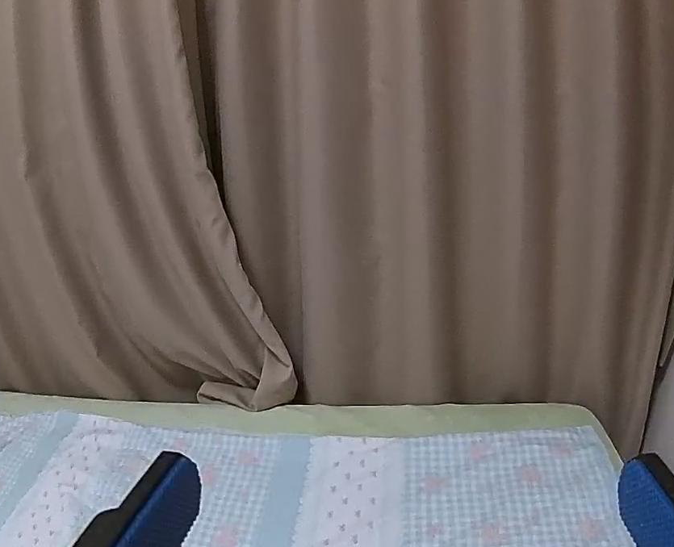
Operator: The point at column 421, row 404 vs the point at column 554, row 10: how much deeper into the scene is the first? (in m)
Robot: 0.274m.
Operator: Identify whichever of the point at column 555, row 382 and the point at column 514, row 66 lies farther from the camera.
Robot: The point at column 555, row 382.
Operator: Please give distance of the point at column 78, row 33 from the point at column 215, row 518. (in m)
Robot: 0.964m.
Operator: How far away does the point at column 172, row 377 sit from the point where this was shot? (in m)
Robot: 1.127m.
Operator: How far are the point at column 421, row 404 and the point at column 555, row 382 from each other? (in m)
Robot: 0.306m.
Operator: Report the point-to-point distance between the point at column 514, row 66 and the point at column 554, row 10. (in m)
Robot: 0.149m.
Operator: i need the depth for the point at column 215, row 518
(in m)
Robot: 0.740m.
